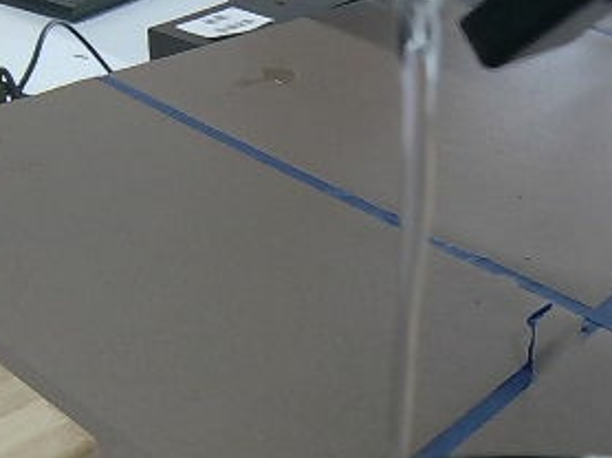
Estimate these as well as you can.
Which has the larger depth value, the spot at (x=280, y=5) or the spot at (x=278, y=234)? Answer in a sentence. That's the spot at (x=280, y=5).
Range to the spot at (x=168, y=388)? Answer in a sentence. The camera is 44.6cm from the spot at (x=168, y=388).
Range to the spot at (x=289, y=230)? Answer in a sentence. The spot at (x=289, y=230) sits about 56.9cm away.
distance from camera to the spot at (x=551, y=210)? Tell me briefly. Depth: 60.2cm.
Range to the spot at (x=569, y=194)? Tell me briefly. Depth: 62.0cm.
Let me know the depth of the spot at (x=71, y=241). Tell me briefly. Depth: 55.0cm.
